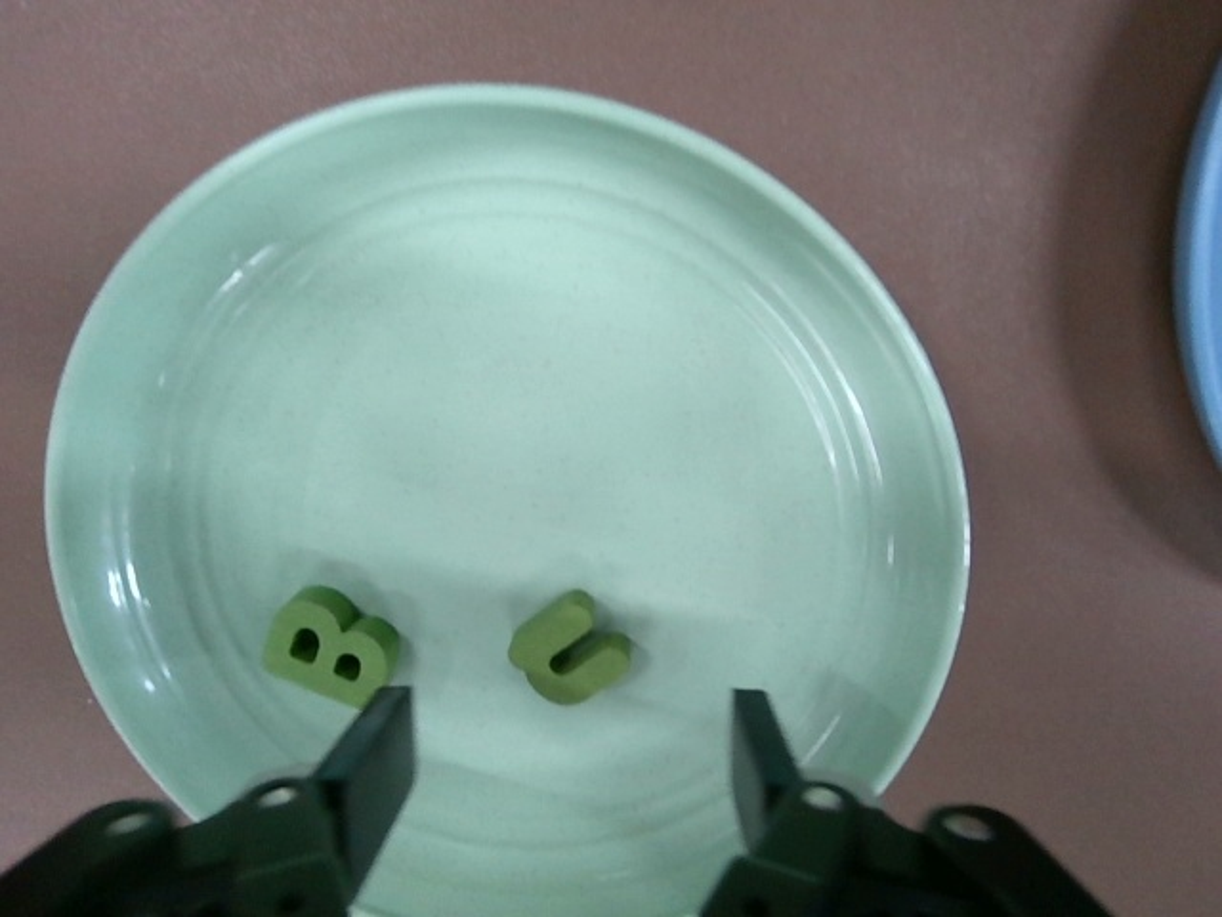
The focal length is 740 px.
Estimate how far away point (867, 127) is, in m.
0.16
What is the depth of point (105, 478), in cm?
16.2
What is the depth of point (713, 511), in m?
0.17
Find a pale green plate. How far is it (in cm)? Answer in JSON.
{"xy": [464, 354], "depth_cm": 16.8}
